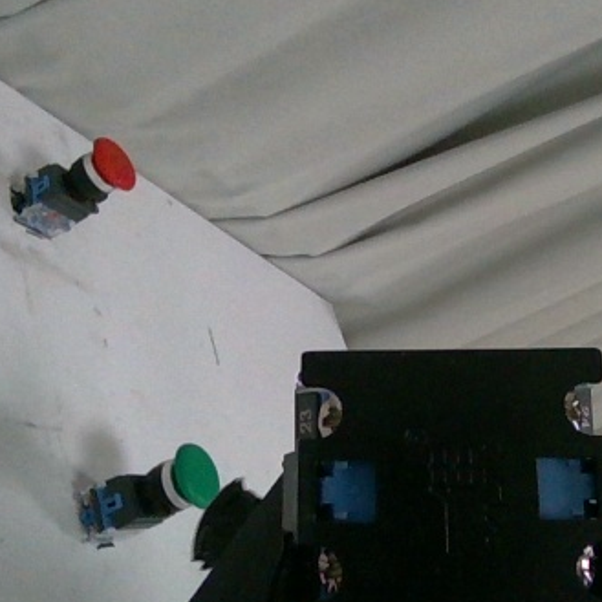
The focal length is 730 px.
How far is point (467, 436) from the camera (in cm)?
7.8
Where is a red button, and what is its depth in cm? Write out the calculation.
Location: (110, 160)
Edges: (94, 146), (133, 185)
Size in pixels = sqrt((133 - 94)^2 + (185 - 146)^2) = 55 px
Real size ≈ 3.4 cm
Distance = focal length * real size / size in pixels = 730 * 3.4 / 55 = 45.1 cm
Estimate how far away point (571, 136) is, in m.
0.760
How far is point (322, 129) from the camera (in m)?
0.649
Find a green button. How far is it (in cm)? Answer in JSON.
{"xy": [194, 473], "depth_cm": 40.2}
